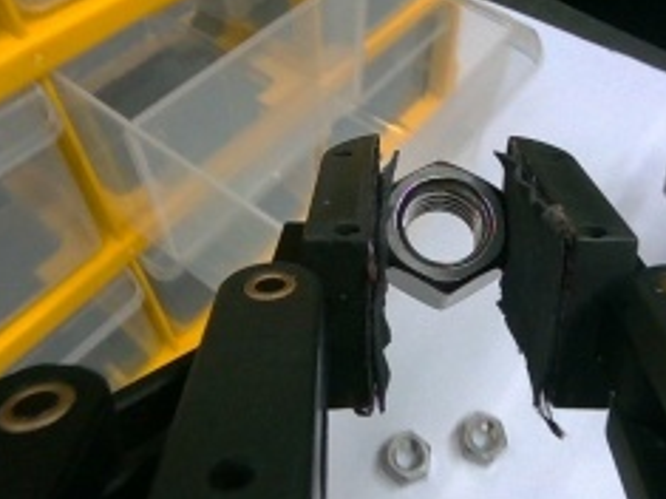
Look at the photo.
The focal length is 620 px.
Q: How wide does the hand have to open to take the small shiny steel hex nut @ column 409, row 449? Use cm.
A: I'd put it at 2.2 centimeters.
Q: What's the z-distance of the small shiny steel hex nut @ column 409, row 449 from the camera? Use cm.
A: It's 30.5 centimeters away.
